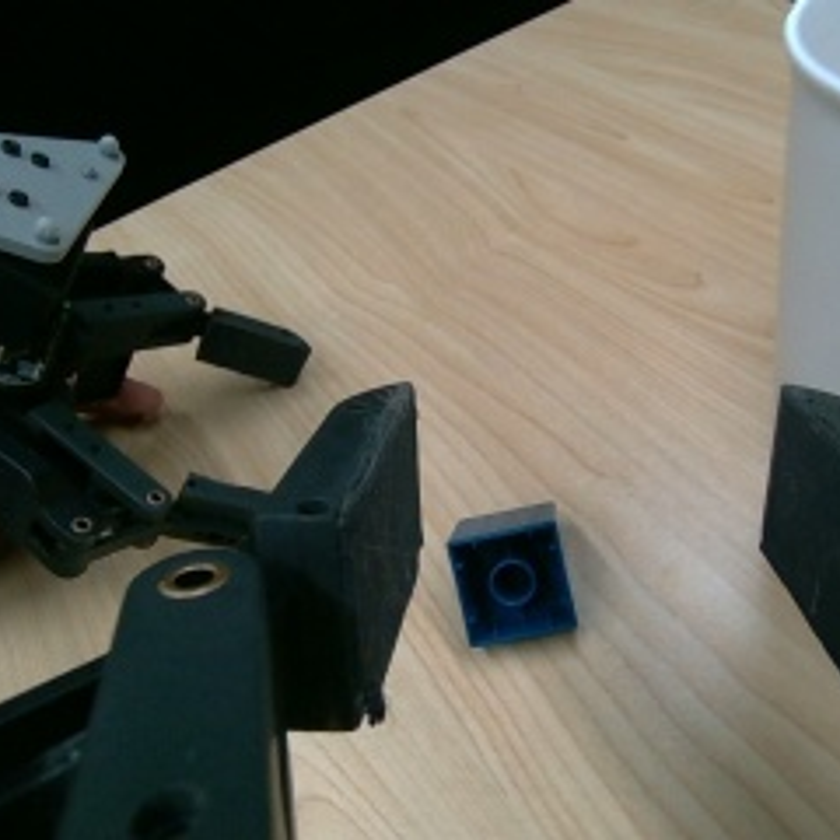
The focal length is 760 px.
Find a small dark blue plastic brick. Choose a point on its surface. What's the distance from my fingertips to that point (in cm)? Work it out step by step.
Where the fingertips would meet: pixel (593, 478), depth ≈ 11.2 cm
Small dark blue plastic brick: pixel (505, 558), depth ≈ 21.5 cm
Ahead = object depth - fingertip depth = 21.5 - 11.2 = 10.3 cm
Right of the fingertips ≈ -1.6 cm
Down from the fingertips ≈ 3.0 cm
Straight-line distance = √(ahead² + right² + down²) = √(10.3² + (-1.6)² + 3.0²) = 10.8 cm
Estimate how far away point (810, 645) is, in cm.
20.7
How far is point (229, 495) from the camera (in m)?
0.235
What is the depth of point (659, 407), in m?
0.274
